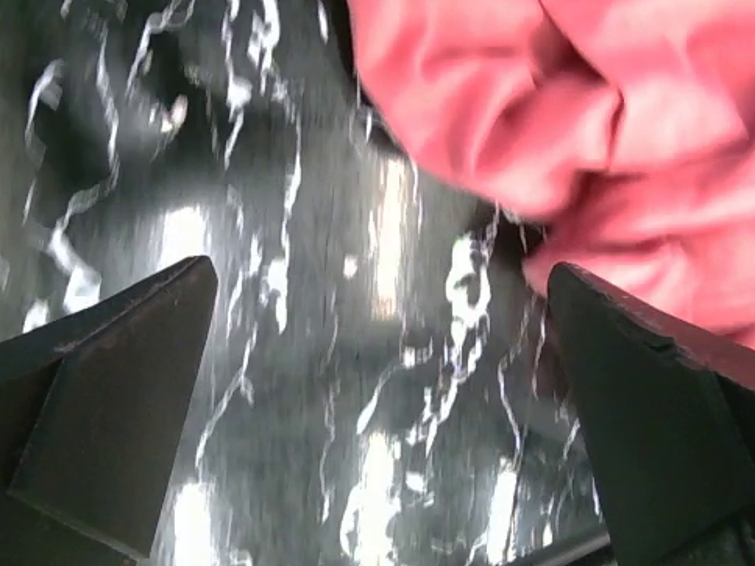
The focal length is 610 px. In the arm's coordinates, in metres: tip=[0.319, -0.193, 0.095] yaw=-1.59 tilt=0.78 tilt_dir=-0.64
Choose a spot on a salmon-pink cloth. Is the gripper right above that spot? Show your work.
Salmon-pink cloth: pixel (630, 63)
Spot straight below the gripper: (265, 201)
Gap right in the picture: about 0.134 m
Gap up in the picture: about 0.050 m
Picture right, in the arm's axes = (cos(yaw), sin(yaw)) = (cos(-1.59), sin(-1.59)) = (-0.019, -1.000)
Picture up, in the arm's axes = (-sin(yaw), cos(yaw)) = (1.000, -0.019)
Move = gap right * picture right + gap up * picture up = 0.134 * (-0.019, -1.000) + 0.050 * (1.000, -0.019) = (0.047, -0.135) m
Target = tip + move = (0.319, -0.193) + (0.047, -0.135) = (0.366, -0.328) m
Length of the move = sqrt(0.047^2 + (-0.135)^2) = 0.143 m
Lined up (within 0.02 m)? 0.143 >= 0.02, so no
